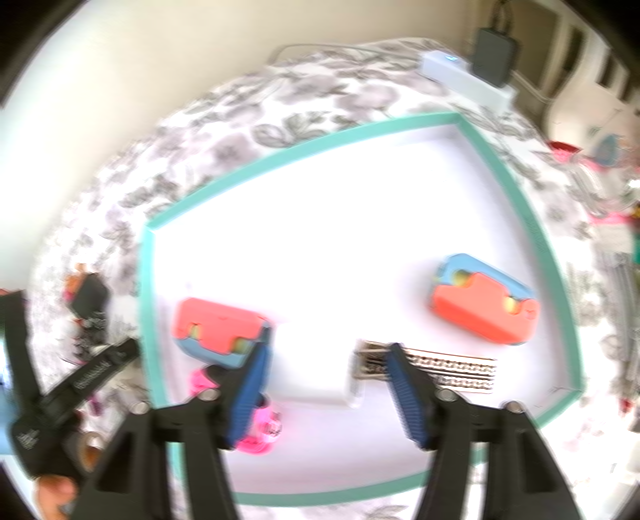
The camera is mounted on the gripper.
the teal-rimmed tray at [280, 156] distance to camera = 16.2 cm
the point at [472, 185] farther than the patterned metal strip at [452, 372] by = 4.0 cm
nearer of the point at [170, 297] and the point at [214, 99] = the point at [170, 297]
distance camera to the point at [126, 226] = 22.8 cm
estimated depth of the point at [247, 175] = 17.0 cm
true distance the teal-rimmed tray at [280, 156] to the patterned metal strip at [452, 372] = 18.1 cm
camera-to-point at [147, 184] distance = 22.6 cm
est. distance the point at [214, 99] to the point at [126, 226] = 21.5 cm
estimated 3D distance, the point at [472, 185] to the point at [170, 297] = 26.4 cm
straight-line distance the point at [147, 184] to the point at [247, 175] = 17.1 cm
